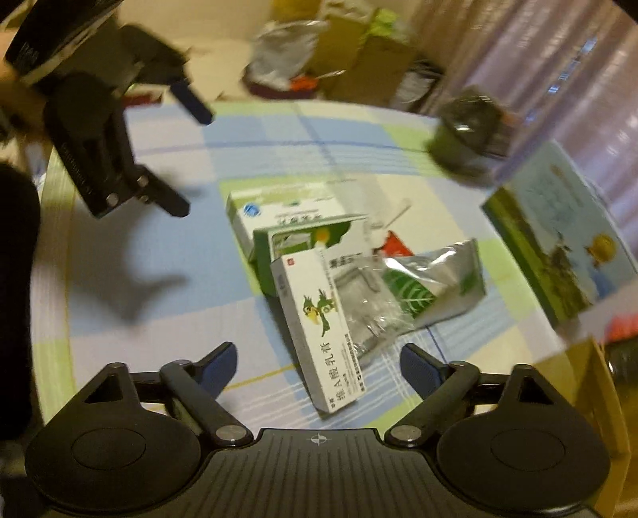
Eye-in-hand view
Question: gripper aperture needed for the cardboard box at column 306, row 290? In mm, please.
Answer: 41

Question: Along whichever side is longest, how long is the cardboard box at column 306, row 290? In mm, please.
Answer: 118

Question: Find the distance between the cardboard box at column 306, row 290 and the camera. In mm, please.
Answer: 210

